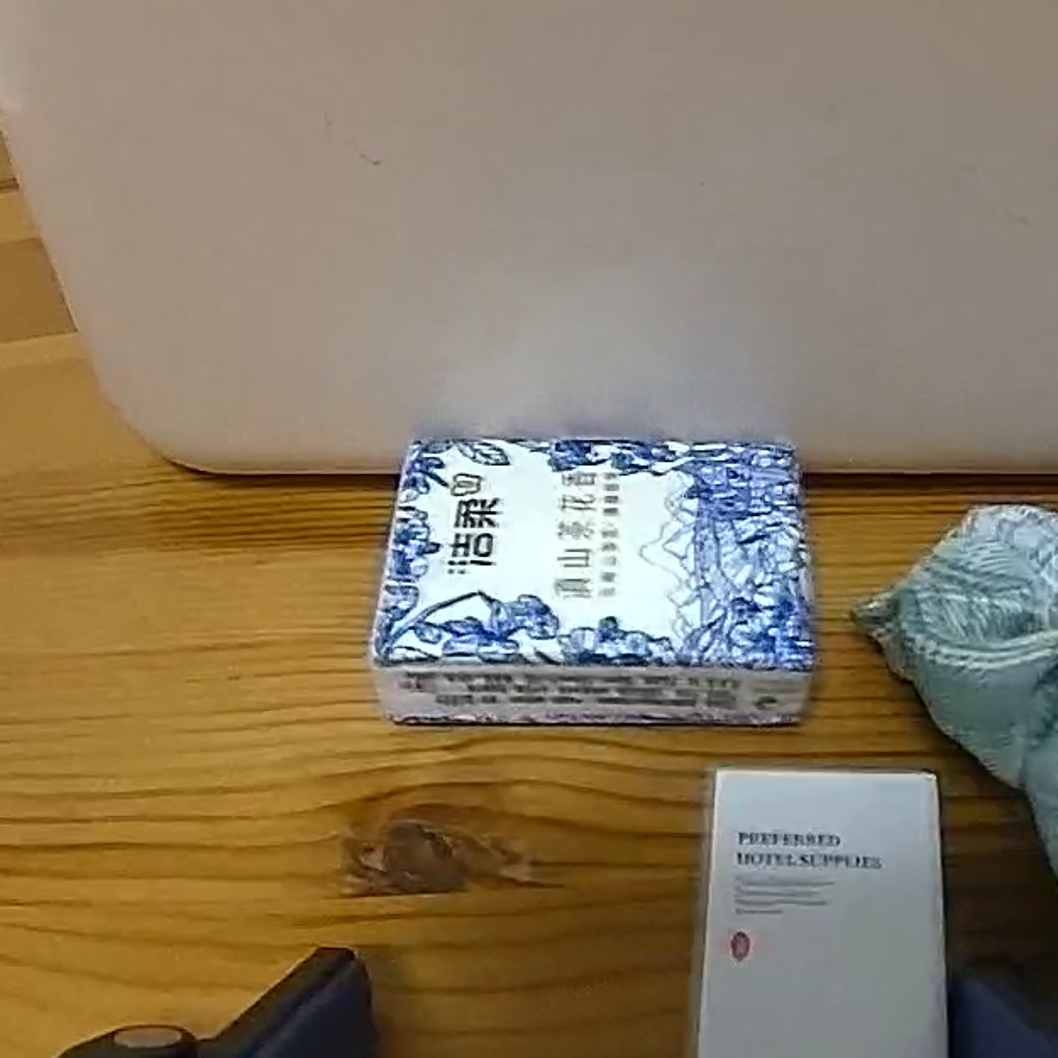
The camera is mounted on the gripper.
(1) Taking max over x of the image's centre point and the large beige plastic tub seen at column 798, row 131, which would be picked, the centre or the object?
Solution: the object
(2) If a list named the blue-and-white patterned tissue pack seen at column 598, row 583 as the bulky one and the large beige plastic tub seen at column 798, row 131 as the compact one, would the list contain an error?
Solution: yes
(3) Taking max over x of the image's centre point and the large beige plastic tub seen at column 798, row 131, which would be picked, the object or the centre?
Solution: the object
